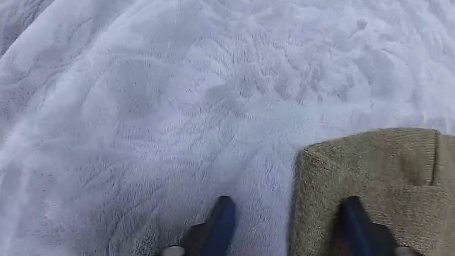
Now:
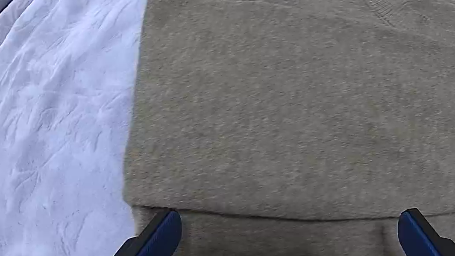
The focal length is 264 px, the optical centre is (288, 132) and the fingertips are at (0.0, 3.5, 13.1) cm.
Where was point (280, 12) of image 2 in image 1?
[445, 205]
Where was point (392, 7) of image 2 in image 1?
out of view
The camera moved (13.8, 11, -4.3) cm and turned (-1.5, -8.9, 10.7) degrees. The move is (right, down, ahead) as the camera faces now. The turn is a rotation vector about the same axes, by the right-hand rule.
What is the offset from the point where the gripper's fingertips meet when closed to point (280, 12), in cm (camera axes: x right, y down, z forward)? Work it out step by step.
In image 1: (445, 205)
Lens distortion: too large to triangulate
Estimated depth ≈ 17.0 cm
Right of the camera ≈ -0.6 cm
Down from the camera ≈ -8.3 cm
Offset = (right, down, depth) - fingertips = (-0.6, -8.3, 17.0) - (0.0, 3.5, 13.1) = (-0.6, -11.8, 3.9) cm
If I closed now, would that point be between the fingertips? no
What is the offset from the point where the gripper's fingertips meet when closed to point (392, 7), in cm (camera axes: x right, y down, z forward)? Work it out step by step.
In image 1: out of view, so can't triangulate
Estimated depth ≈ 18.3 cm
Right of the camera ≈ 8.3 cm
Down from the camera ≈ -10.0 cm
Offset = (right, down, depth) - fingertips = (8.3, -10.0, 18.3) - (0.0, 3.5, 13.1) = (8.3, -13.5, 5.2) cm
If I closed now, would that point be between the fingertips? no
